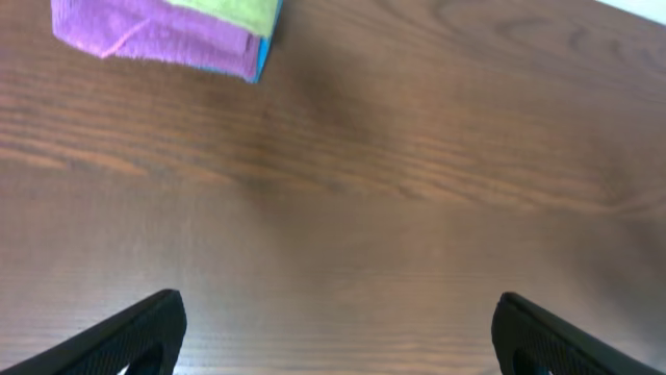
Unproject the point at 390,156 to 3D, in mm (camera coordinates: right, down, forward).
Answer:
(60, -34, 369)

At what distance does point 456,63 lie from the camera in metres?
0.424

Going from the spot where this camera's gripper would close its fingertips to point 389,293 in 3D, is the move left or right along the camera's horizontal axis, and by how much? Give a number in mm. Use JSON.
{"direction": "right", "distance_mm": 55}

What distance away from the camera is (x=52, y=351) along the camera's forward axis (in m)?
0.061

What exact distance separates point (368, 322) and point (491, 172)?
0.233m

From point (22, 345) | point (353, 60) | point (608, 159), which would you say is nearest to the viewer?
point (22, 345)

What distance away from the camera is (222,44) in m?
0.273

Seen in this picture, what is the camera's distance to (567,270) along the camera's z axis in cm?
42.3

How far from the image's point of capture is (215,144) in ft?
1.023

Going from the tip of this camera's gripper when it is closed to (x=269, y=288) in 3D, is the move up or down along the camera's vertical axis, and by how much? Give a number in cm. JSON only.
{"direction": "down", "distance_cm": 5.6}

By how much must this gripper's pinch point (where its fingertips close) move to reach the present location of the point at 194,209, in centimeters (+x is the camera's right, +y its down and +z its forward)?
(-12.4, -1.5, 20.1)

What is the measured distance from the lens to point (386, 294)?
341mm

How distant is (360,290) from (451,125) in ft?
0.723

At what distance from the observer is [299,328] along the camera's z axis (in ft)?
1.009

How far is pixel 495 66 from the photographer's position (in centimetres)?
44.5

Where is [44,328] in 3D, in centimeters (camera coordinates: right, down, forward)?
(-21.7, 10.4, 24.9)

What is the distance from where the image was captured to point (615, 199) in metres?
0.474

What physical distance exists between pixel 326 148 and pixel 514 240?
254 mm

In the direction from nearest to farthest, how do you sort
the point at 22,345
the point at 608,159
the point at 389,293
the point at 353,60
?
the point at 22,345 → the point at 389,293 → the point at 353,60 → the point at 608,159

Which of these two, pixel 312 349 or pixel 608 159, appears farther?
pixel 608 159

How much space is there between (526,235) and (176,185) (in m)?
0.395

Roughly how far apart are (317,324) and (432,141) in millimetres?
235

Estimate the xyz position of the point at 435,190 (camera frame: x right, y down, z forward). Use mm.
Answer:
(112, 2, 381)

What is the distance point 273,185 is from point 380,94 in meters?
0.160

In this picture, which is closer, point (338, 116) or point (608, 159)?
point (338, 116)

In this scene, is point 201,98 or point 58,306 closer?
point 58,306

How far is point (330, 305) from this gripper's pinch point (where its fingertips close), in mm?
238
